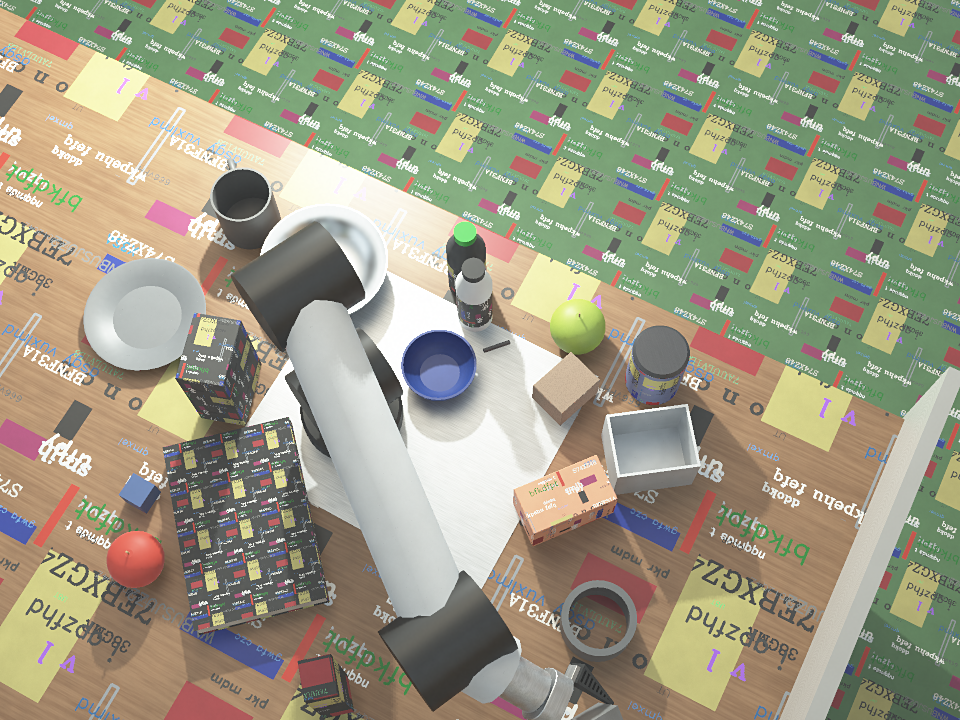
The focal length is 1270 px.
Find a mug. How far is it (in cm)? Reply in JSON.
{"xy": [244, 202], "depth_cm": 184.5}
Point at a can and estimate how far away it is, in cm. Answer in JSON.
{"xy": [657, 364], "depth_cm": 163.1}
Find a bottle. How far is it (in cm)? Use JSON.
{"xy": [474, 296], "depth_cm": 166.5}
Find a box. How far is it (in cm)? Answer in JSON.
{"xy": [219, 369], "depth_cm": 159.0}
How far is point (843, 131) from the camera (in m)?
2.766
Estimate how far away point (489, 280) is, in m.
1.670
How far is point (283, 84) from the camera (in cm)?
282.9
